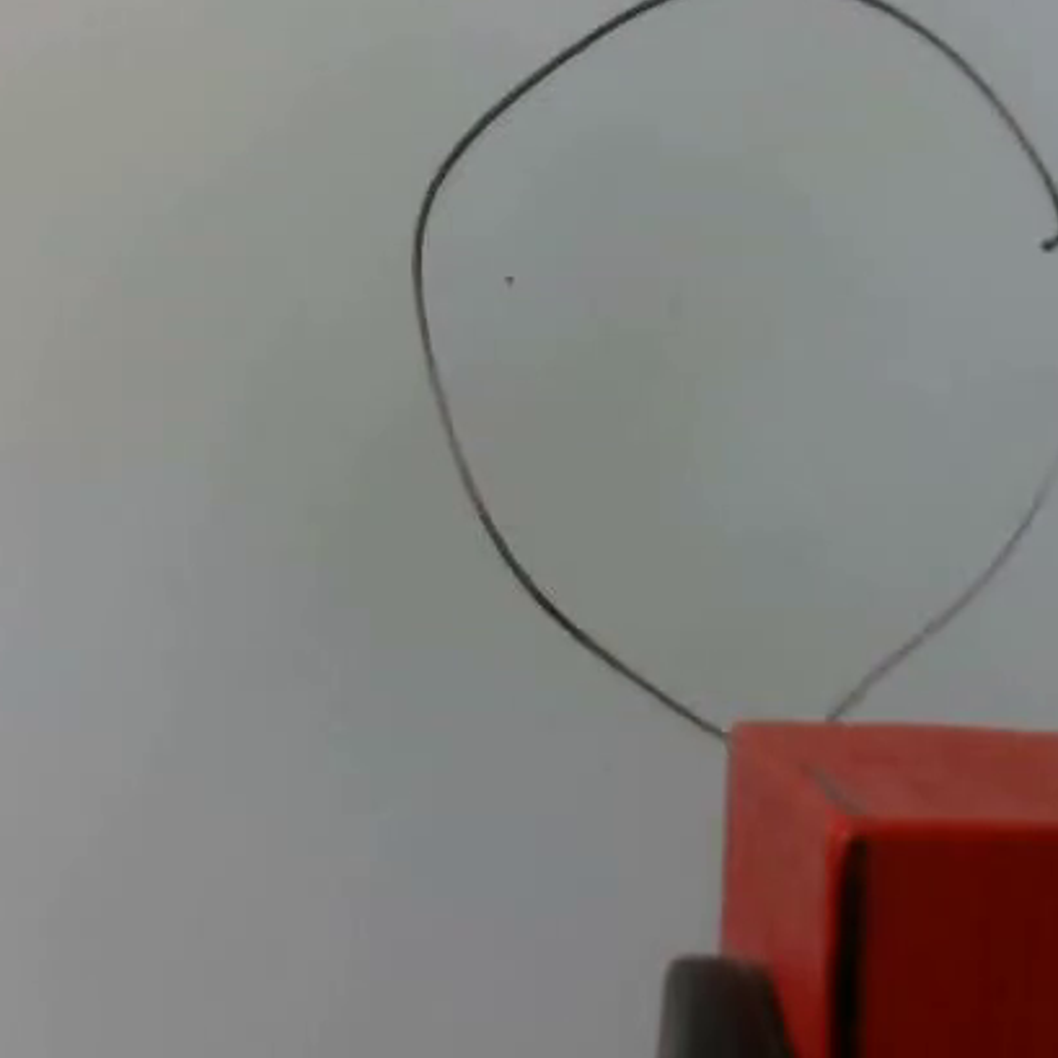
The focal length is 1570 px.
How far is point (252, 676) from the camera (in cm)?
25.3
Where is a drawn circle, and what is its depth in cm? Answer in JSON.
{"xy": [741, 350], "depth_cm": 25.6}
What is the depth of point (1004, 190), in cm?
25.8
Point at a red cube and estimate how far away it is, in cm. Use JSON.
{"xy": [1038, 981], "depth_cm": 9.7}
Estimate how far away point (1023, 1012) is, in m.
0.097
